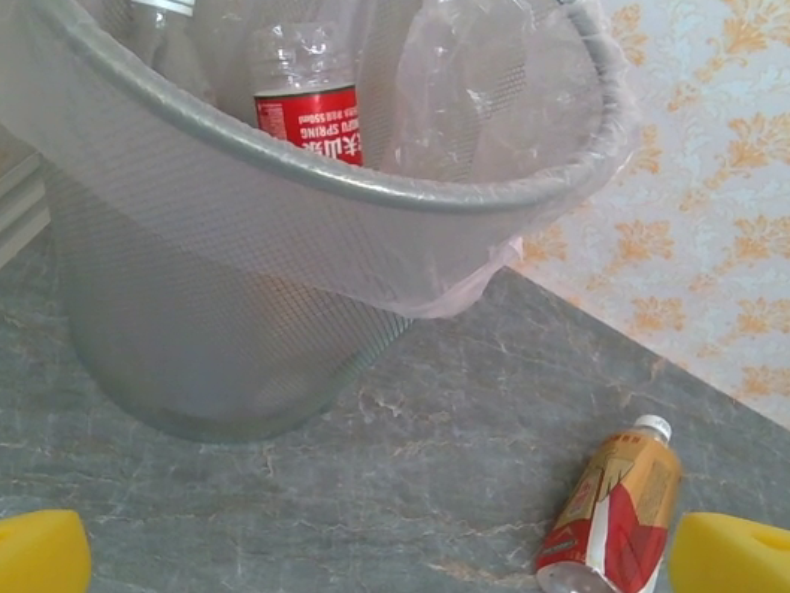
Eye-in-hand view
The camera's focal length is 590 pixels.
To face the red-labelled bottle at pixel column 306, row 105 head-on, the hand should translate 0.044 m to the left and 0.036 m up.
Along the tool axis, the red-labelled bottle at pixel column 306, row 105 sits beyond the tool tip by 0.303 m.
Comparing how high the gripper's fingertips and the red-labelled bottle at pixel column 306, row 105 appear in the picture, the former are lower.
